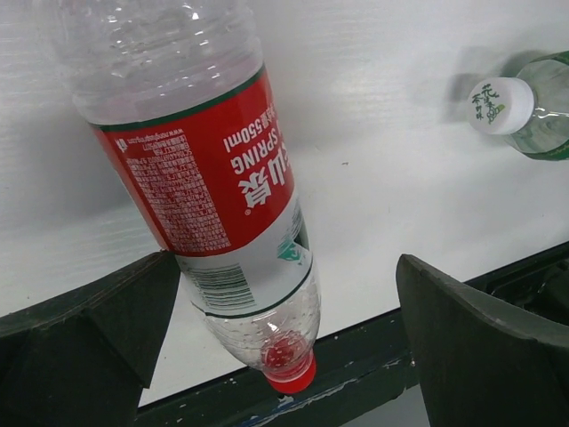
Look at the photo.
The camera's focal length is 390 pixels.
Say someone nudges the bottle at pixel (163, 71) straight away from the middle of the picture. Would it slide left or right?
left
Is the bottle at pixel (163, 71) neither left of the centre nor in the exact middle of the photo?
no
Suppose a camera move to centre the white cap at pixel (500, 100) is too large. Which side of centre will the white cap at pixel (500, 100) end up on, left or right?
left
